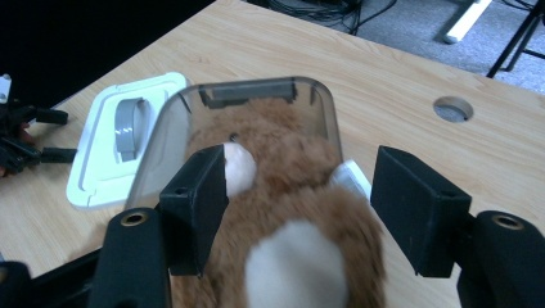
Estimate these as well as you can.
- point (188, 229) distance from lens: 7.3 cm
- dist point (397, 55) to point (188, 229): 48.5 cm
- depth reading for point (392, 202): 9.1 cm
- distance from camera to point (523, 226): 6.3 cm
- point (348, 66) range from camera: 46.1 cm
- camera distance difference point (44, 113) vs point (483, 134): 9.0 cm
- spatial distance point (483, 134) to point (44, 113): 64.4 cm
